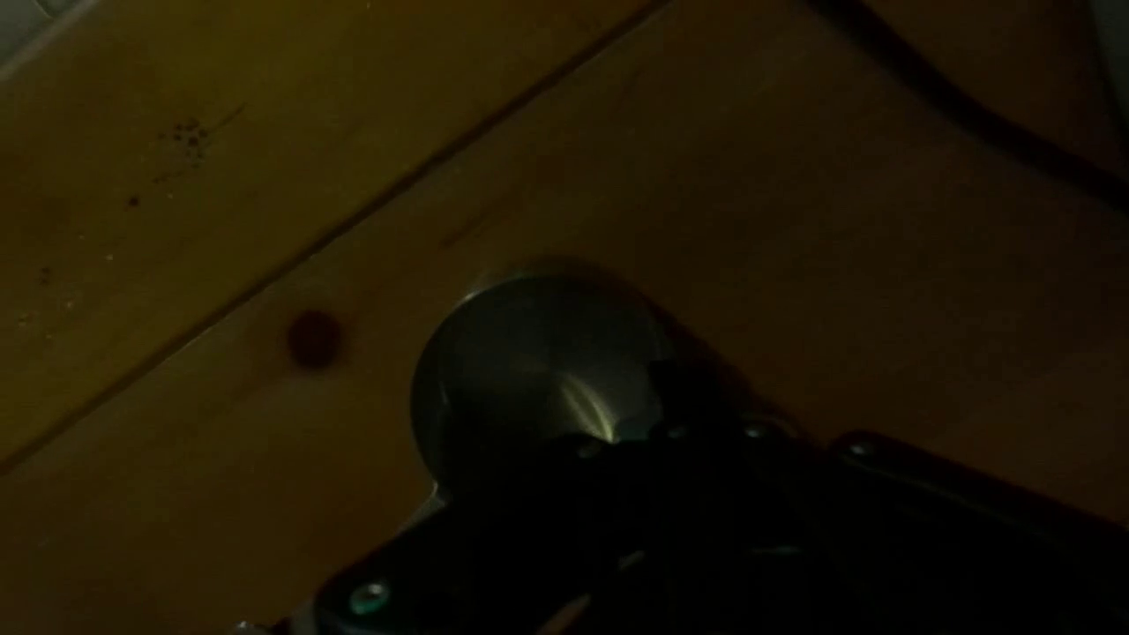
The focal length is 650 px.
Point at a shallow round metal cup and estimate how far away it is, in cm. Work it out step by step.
Pixel: (542, 349)
Endpoints: (411, 408), (663, 332)
Apparent span = sqrt((663 - 411)^2 + (408 - 332)^2) = 263 px
Real span: about 7.0 cm
Distance from the camera = focal length * real span / apparent span = 650 * 7.0 / 263 = 17.3 cm
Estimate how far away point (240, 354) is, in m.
0.191
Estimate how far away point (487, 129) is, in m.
0.177
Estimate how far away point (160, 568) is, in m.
0.209
